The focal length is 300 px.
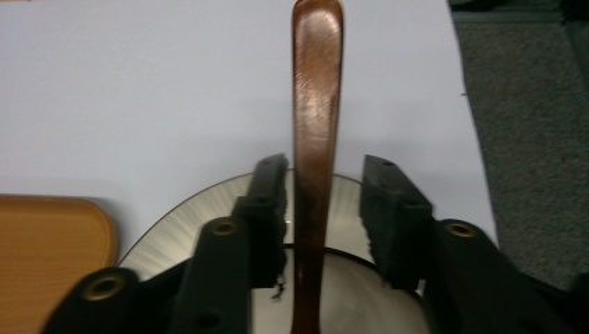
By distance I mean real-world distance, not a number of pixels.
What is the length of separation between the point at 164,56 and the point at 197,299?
0.816ft

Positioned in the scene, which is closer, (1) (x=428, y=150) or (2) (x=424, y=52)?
(1) (x=428, y=150)

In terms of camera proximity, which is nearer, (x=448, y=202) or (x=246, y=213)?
(x=246, y=213)

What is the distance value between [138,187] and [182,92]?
0.262 feet

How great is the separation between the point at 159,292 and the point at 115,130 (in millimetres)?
195

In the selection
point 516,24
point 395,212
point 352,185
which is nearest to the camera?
point 395,212

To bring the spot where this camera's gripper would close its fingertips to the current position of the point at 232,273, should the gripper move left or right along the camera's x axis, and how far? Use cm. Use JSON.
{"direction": "left", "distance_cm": 2.1}

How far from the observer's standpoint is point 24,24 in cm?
29.1

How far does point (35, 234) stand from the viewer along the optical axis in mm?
190

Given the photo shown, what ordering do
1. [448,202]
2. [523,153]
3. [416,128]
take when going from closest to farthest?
[448,202] < [416,128] < [523,153]

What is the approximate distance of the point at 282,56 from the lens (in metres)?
0.239

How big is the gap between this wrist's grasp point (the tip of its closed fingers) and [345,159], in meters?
0.087

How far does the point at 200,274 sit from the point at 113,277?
1.9 cm

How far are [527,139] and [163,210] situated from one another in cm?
103.7

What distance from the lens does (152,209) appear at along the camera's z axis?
0.630 ft

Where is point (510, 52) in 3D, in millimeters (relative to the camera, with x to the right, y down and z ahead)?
(733, -387, 1014)

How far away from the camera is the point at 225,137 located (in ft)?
0.691

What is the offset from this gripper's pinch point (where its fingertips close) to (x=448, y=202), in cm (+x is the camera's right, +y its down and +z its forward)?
(8.2, 1.4, 6.4)

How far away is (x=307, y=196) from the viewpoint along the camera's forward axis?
3.20 inches

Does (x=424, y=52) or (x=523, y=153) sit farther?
(x=523, y=153)

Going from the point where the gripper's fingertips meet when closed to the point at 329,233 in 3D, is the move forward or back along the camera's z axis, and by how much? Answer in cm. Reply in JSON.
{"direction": "forward", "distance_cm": 3.5}

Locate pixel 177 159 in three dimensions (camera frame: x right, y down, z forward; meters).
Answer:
(-0.080, -0.005, 0.207)

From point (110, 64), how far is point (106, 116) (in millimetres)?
55

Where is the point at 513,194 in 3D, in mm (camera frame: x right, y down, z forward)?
(602, 75, 822)

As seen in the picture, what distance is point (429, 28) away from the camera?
237 millimetres

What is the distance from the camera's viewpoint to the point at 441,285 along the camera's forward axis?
0.203 feet

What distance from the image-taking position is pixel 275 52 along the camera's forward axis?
242 millimetres
